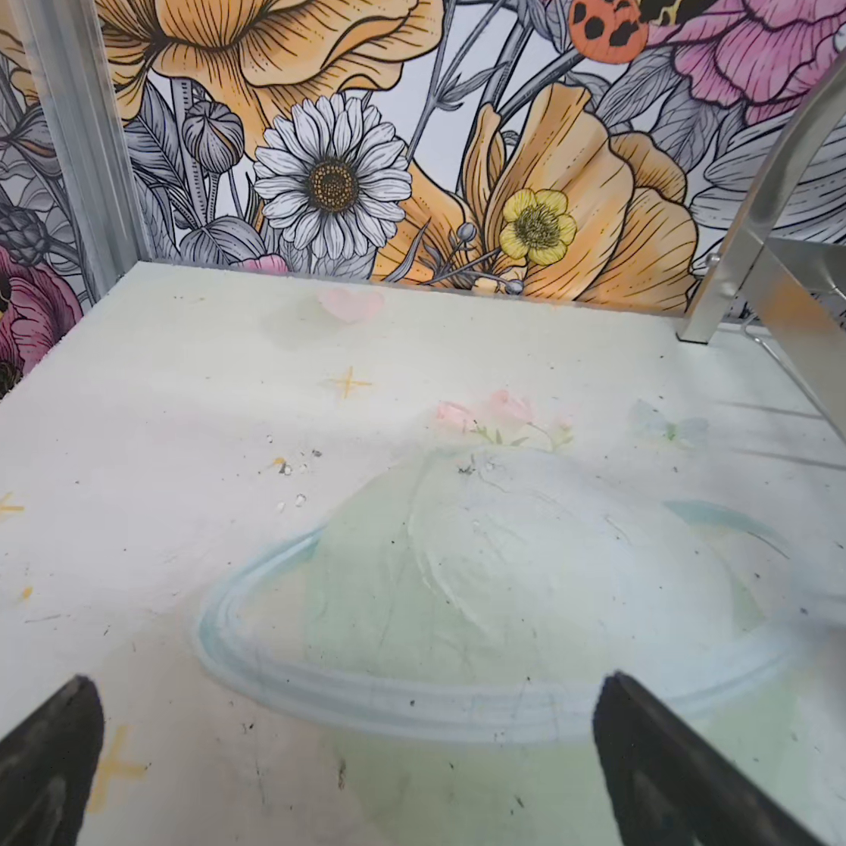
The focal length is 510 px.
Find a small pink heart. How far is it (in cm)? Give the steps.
Pixel: (348, 304)
Opposite edges: (323, 307), (384, 302)
Size in the image = √((384 − 323)² + (307 − 302)²) = 61 px
Real size ≈ 4.8 cm
Depth = focal length × real size ÷ size in the image = 510 × 4.8 ÷ 61 = 40.1 cm
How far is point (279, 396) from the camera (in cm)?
31.5
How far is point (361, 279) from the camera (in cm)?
46.6
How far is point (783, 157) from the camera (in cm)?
28.9
